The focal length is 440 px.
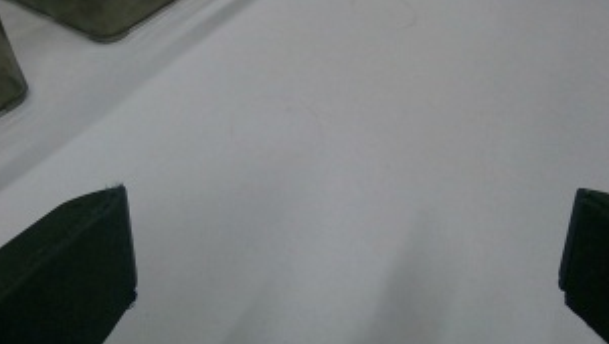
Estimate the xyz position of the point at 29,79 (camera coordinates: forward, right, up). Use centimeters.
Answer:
(18.9, -11.8, 4.0)

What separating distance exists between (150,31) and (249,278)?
14.3 centimetres

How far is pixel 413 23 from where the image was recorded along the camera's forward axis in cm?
25.8

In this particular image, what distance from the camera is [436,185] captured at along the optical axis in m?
0.18

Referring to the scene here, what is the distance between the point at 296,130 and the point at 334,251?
0.06m

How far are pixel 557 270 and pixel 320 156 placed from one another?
0.10 meters

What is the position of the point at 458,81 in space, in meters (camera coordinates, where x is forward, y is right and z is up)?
(0.228, 0.080, 0.047)

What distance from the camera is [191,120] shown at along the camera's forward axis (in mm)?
186

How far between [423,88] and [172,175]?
13.0cm

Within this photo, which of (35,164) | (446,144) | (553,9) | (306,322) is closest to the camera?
(306,322)

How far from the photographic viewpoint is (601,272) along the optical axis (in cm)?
7.5

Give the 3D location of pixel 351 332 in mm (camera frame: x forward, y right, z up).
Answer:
(137, 15, -50)

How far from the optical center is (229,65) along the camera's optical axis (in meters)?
0.21

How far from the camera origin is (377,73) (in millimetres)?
223

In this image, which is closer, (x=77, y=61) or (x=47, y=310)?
(x=47, y=310)

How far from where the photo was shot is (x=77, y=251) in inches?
2.65

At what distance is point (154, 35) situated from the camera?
21.9 cm

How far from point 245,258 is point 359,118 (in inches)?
3.41

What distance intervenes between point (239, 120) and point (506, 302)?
0.410 feet

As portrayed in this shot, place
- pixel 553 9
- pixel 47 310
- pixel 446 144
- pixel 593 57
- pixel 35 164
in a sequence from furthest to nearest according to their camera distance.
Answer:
pixel 553 9 > pixel 593 57 > pixel 446 144 > pixel 35 164 > pixel 47 310

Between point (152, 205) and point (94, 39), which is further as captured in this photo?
point (94, 39)

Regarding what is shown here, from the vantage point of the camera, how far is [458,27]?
0.26 meters
